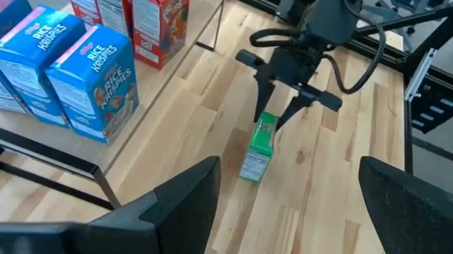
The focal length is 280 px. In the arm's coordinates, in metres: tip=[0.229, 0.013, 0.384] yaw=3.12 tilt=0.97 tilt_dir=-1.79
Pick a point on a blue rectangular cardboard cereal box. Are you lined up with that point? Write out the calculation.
Blue rectangular cardboard cereal box: at (11, 4)
Going straight down, the gripper lands: below the picture
Error right in the picture ≈ -0.237 m
Error up in the picture ≈ 0.201 m
Picture right, in the arm's axes = (cos(yaw), sin(yaw)) = (cos(3.12), sin(3.12)) = (-1.000, 0.022)
Picture up, in the arm's axes = (-sin(yaw), cos(yaw)) = (-0.022, -1.000)
Move = error right * picture right + error up * picture up = -0.237 * (-1.000, 0.022) + 0.201 * (-0.022, -1.000) = (0.233, -0.206) m
Goal = tip + move = (0.229, 0.013) + (0.233, -0.206) = (0.462, -0.193) m
Length of the move = sqrt(0.233^2 + (-0.206)^2) = 0.311 m
Lined up (within 0.02 m)? 0.311 >= 0.02, so no
